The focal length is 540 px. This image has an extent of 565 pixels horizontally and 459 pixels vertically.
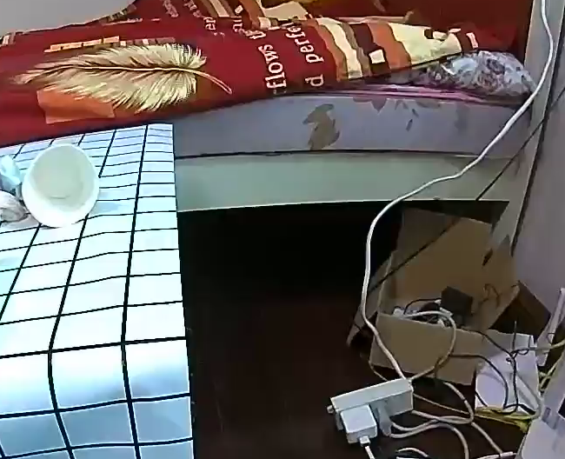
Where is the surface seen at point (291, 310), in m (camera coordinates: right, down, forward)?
(0.019, 0.169, 1.106)

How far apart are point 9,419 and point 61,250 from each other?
16.6 centimetres

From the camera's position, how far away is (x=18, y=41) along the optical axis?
125.2 cm

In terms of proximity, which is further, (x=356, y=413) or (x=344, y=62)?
(x=344, y=62)

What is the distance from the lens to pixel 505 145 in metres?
0.99

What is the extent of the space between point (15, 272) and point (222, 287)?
81.2 cm

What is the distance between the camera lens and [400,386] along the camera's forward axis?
81.6cm

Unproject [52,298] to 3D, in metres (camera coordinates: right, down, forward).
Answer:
(-0.161, 0.043, 0.348)

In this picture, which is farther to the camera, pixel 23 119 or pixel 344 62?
pixel 344 62

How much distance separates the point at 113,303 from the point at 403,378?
612mm

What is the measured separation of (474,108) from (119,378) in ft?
2.75

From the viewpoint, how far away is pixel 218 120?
0.84 metres

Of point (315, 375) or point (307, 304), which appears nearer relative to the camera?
point (315, 375)

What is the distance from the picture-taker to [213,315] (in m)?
1.09

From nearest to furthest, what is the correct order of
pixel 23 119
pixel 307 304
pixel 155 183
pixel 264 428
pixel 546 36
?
pixel 155 183 < pixel 23 119 < pixel 264 428 < pixel 546 36 < pixel 307 304

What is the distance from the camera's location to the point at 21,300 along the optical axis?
34.6cm

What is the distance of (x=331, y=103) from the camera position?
0.87 m

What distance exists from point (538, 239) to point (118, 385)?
39.00 inches

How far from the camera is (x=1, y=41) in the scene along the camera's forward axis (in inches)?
54.79

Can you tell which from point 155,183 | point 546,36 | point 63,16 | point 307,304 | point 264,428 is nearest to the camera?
point 155,183

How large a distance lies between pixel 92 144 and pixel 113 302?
0.41 m

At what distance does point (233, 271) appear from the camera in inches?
49.13

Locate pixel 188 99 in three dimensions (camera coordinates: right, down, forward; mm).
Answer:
(-143, -203, 799)
